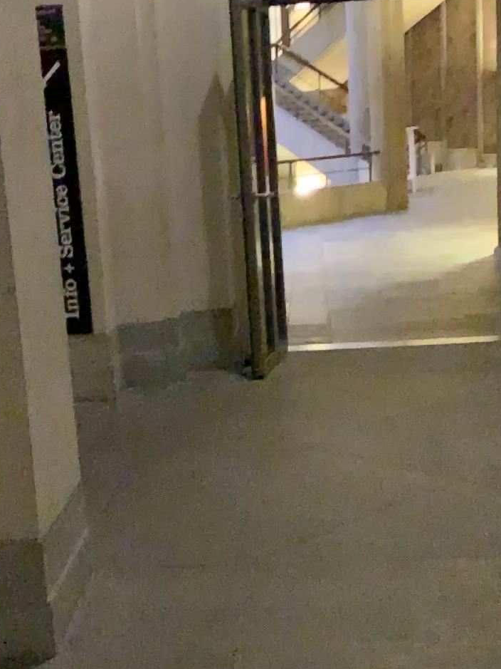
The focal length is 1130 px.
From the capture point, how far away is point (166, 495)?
4516mm

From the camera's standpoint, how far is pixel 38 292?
3.23 m

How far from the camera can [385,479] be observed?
4544mm

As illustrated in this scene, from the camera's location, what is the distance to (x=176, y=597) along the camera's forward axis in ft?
11.7

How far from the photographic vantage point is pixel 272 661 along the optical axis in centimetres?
308
